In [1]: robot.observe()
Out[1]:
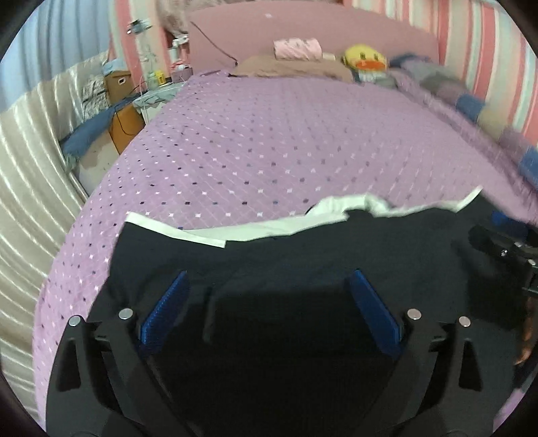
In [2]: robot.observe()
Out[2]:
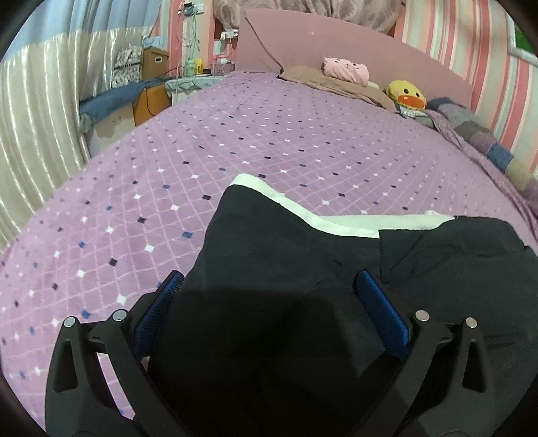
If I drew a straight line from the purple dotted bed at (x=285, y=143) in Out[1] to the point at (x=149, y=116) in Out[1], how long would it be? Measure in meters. Approximately 1.335 m.
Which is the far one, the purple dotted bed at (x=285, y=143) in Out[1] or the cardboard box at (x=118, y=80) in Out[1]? The cardboard box.
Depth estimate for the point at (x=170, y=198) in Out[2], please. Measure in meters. Approximately 0.203 m.
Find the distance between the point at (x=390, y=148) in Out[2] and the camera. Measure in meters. Approximately 0.375 m.
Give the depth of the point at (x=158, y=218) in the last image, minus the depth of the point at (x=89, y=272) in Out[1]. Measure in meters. -0.071 m.
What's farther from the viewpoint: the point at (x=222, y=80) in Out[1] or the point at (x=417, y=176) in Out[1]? The point at (x=222, y=80) in Out[1].
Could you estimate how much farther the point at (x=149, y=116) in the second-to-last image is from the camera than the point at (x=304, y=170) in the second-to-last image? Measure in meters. Approximately 0.874 m.
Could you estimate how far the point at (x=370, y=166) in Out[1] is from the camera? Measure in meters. Approximately 0.369 m.
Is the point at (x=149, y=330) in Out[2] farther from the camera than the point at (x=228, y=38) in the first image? No.
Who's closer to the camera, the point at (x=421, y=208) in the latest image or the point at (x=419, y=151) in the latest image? The point at (x=421, y=208) in the latest image.
